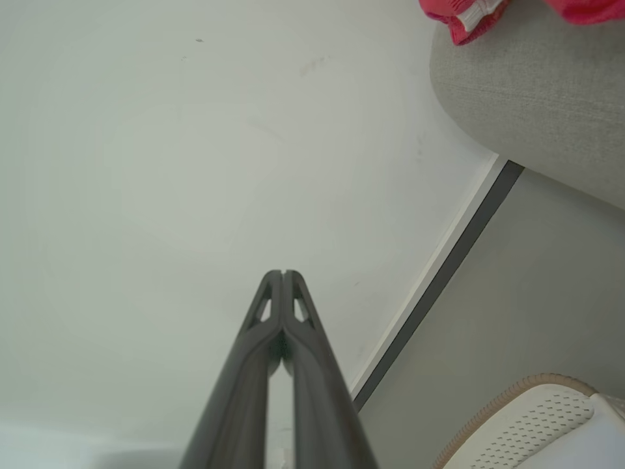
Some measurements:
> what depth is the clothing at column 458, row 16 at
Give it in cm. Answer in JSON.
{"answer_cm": 23.4}
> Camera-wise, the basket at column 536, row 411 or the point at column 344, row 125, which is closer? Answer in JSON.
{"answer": "basket at column 536, row 411"}
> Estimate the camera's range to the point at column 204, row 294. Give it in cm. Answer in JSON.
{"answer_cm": 64.4}
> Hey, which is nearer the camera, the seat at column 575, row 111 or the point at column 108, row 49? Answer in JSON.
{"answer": "seat at column 575, row 111"}
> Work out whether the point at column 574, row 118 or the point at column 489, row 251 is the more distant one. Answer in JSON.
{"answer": "point at column 489, row 251"}
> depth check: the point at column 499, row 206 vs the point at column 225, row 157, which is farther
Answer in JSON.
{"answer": "point at column 499, row 206"}
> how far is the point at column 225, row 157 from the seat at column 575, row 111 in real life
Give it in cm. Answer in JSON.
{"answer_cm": 44.6}
